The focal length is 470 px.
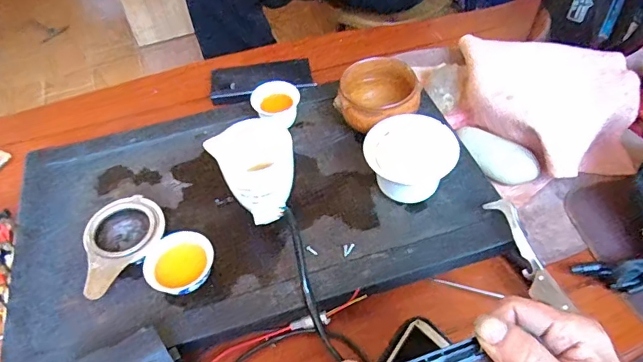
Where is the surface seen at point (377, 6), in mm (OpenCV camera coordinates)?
(120, -373, 1004)

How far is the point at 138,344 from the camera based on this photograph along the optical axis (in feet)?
1.265

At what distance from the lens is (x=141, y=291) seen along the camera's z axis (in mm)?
465

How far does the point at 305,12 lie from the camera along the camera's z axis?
1578mm

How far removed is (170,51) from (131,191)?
115.7 centimetres

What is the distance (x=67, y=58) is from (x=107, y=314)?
54.58 inches

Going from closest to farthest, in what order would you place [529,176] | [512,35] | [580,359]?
1. [580,359]
2. [529,176]
3. [512,35]

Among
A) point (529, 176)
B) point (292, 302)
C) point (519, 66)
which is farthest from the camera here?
point (519, 66)

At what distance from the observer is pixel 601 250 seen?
19.48 inches

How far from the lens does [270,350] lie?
45.5 centimetres

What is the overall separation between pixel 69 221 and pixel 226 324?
0.229 m

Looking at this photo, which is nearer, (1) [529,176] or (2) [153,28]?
(1) [529,176]

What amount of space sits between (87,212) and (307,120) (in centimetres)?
27.9

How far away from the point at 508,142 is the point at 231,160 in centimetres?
32.2

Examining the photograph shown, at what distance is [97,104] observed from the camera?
699mm

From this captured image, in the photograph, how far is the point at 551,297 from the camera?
1.410 feet

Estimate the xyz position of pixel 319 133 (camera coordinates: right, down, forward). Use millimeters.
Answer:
(-2, -59, 585)

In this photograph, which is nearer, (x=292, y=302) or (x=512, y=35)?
(x=292, y=302)

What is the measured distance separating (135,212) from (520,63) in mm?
489

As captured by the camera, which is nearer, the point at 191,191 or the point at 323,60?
the point at 191,191

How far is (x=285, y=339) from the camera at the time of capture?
45.8 cm

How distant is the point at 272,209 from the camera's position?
0.486 metres

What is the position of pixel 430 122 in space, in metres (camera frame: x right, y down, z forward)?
(0.113, -0.061, 0.486)
